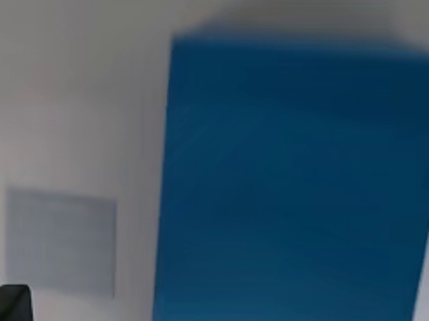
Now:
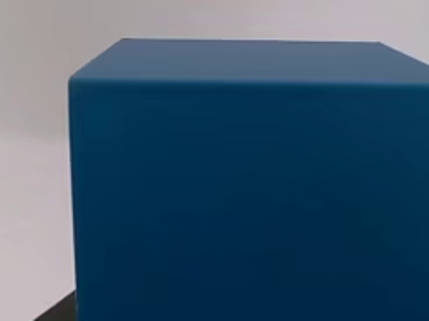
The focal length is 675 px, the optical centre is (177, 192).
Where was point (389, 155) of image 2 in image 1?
moved
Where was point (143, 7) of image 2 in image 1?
out of view
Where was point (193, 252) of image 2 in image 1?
moved
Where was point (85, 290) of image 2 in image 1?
on the gripper
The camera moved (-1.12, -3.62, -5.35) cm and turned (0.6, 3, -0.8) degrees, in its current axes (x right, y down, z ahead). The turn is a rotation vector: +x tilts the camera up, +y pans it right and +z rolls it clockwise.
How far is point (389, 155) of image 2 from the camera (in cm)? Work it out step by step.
Match in image 1: it moved, so can't triangulate
Depth by eye: about 6.9 cm
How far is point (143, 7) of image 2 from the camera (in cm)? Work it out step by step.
Match in image 1: out of view, so can't triangulate
Depth by eye: about 17.4 cm
